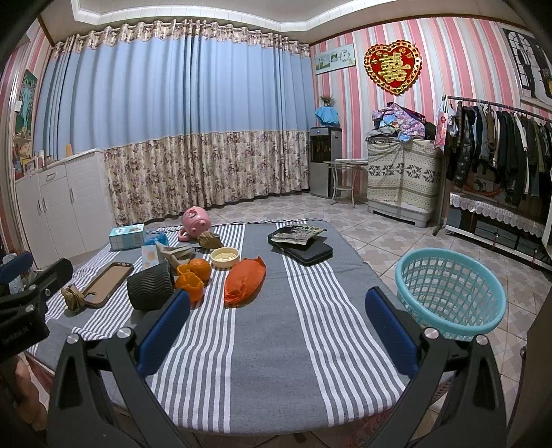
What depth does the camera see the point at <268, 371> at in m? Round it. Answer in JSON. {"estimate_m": 0.2}
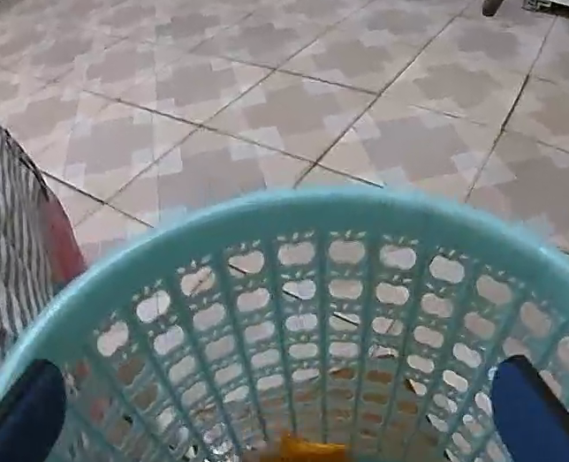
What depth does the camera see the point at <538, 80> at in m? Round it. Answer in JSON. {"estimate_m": 1.3}
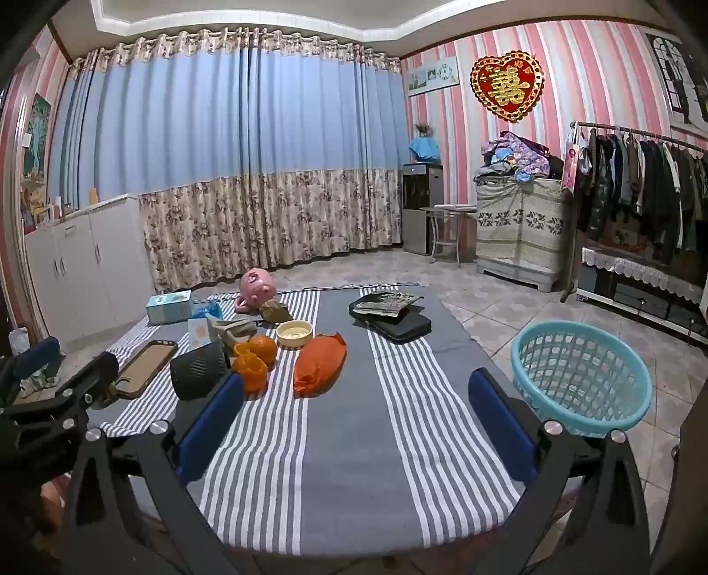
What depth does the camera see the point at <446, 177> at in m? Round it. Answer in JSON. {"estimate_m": 2.8}
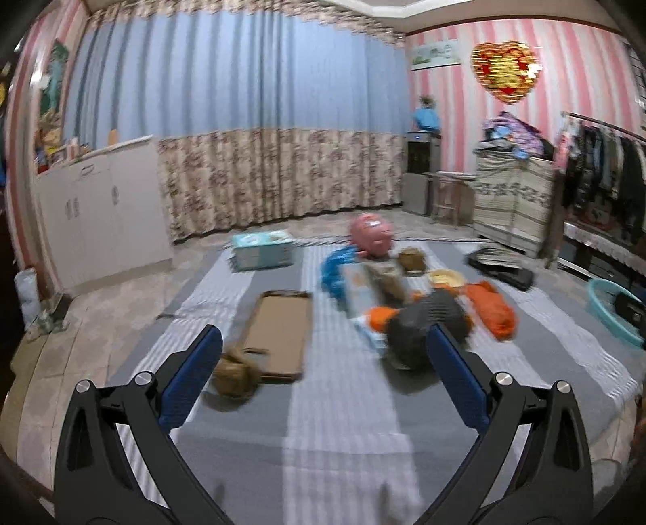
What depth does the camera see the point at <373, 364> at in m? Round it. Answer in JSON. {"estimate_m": 0.2}
